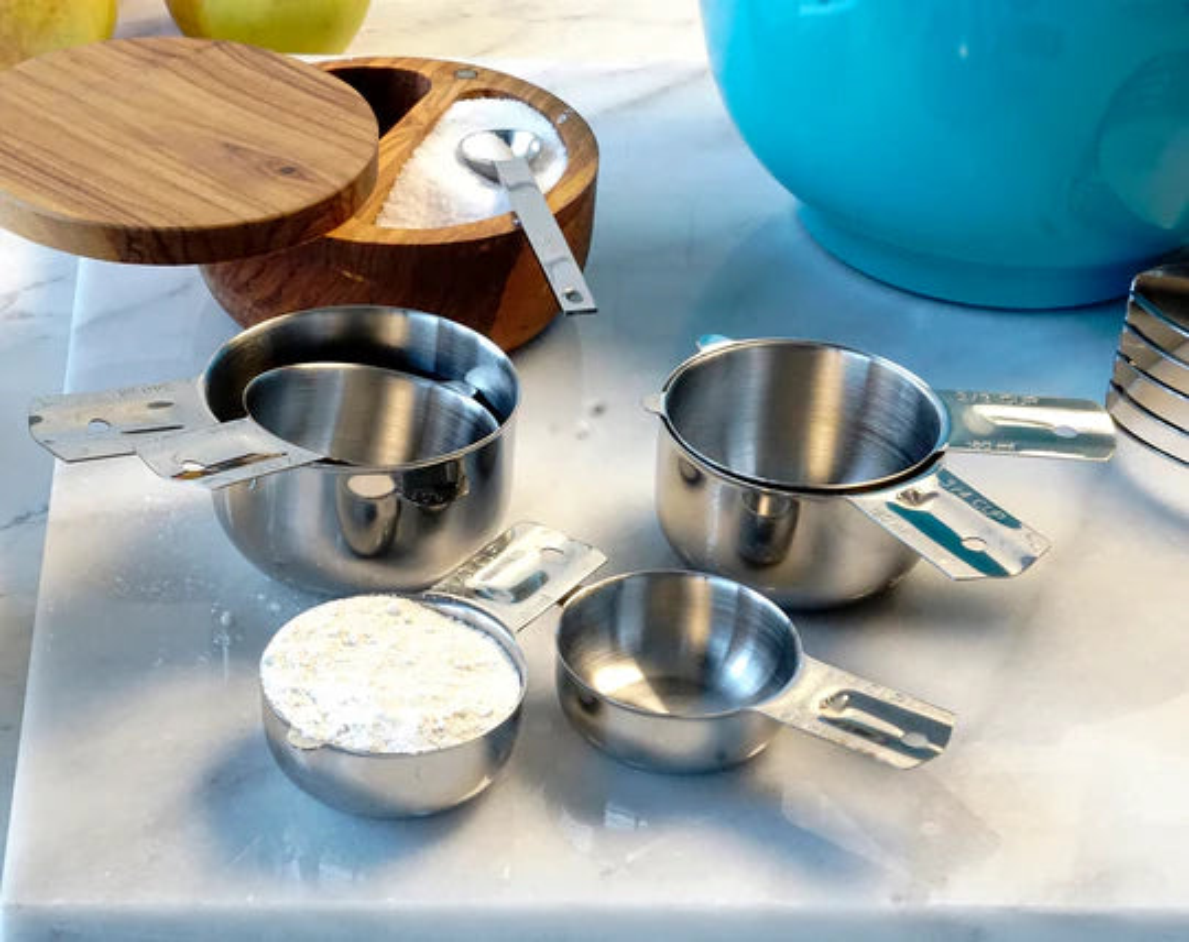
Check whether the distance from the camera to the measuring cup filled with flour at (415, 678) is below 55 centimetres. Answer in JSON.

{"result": false}

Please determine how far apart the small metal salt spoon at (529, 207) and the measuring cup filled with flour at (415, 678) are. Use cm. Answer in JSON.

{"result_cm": 20.6}

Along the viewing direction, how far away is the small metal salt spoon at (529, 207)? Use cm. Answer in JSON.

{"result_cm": 90.4}

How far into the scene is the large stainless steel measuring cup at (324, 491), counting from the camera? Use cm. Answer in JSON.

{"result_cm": 78.4}

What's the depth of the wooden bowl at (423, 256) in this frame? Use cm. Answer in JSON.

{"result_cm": 89.1}

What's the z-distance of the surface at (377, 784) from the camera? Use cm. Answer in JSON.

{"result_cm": 73.1}

